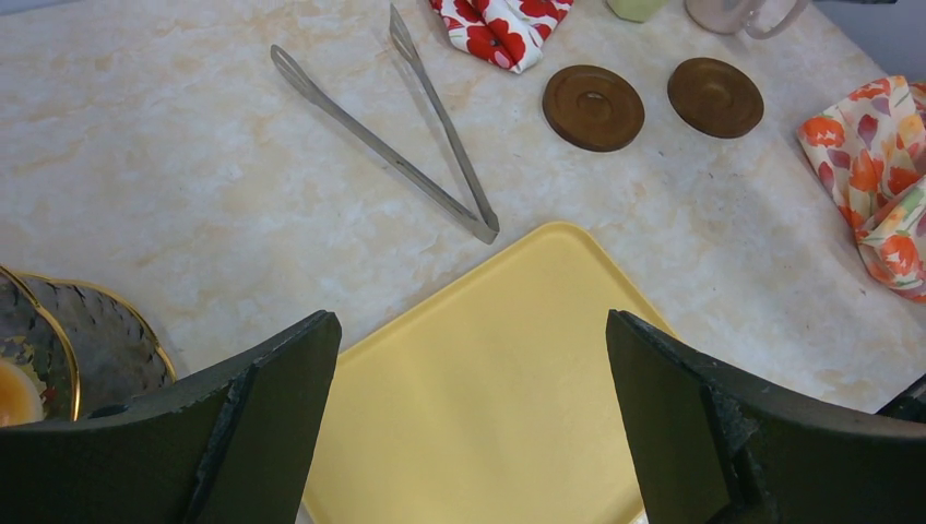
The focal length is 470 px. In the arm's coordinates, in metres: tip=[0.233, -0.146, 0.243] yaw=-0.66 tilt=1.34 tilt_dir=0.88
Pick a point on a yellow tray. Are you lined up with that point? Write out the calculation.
Yellow tray: at (471, 437)
Spot straight below the gripper: (432, 424)
Error right in the picture ≈ 0.029 m
Error up in the picture ≈ -0.008 m
Picture right, in the arm's axes = (cos(yaw), sin(yaw)) = (cos(-0.66), sin(-0.66)) = (0.790, -0.613)
Picture up, in the arm's axes = (-sin(yaw), cos(yaw)) = (0.613, 0.790)
Move = error right · picture right + error up · picture up = 0.029 · (0.790, -0.613) + (-0.008) · (0.613, 0.790) = (0.018, -0.024) m
Goal = tip + move = (0.233, -0.146) + (0.018, -0.024) = (0.251, -0.170) m
Distance to move = √(0.018² + (-0.024)²) = 0.030 m
Lined up (within 0.02 m)? 0.030 ≥ 0.02, so no
